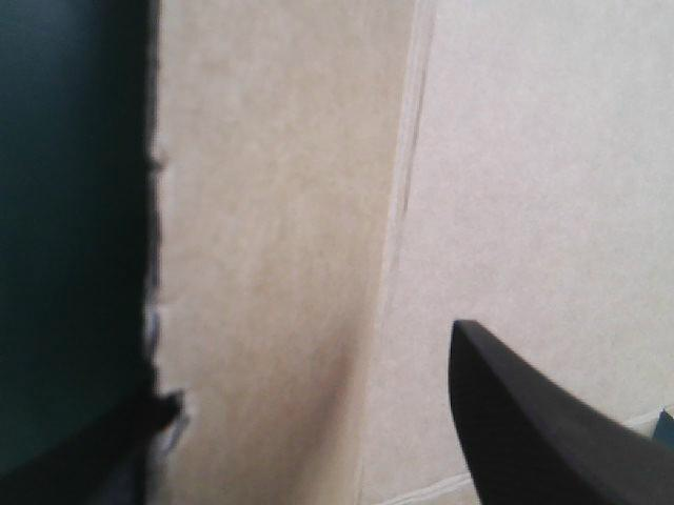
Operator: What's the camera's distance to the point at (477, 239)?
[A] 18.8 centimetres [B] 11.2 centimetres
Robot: A
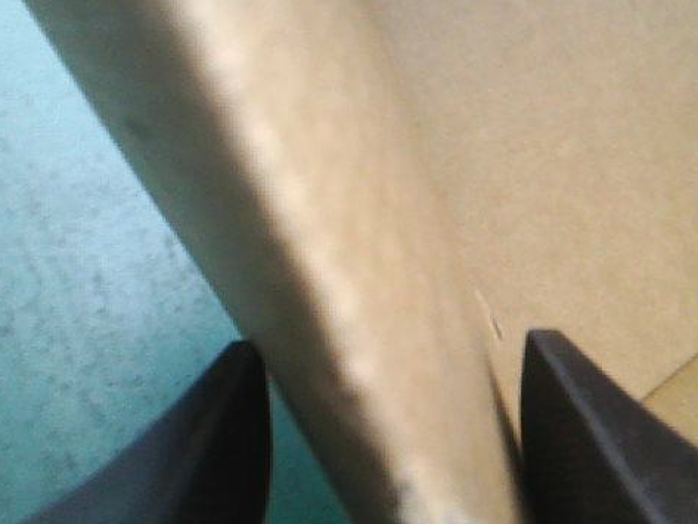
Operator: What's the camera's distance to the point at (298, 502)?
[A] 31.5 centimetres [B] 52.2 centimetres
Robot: A
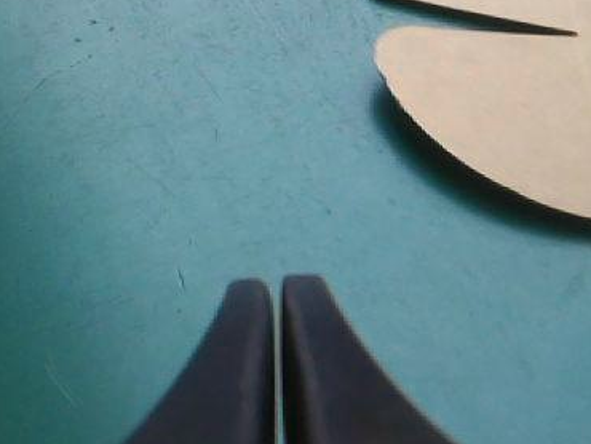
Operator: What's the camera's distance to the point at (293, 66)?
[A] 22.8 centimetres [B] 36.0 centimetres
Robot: B
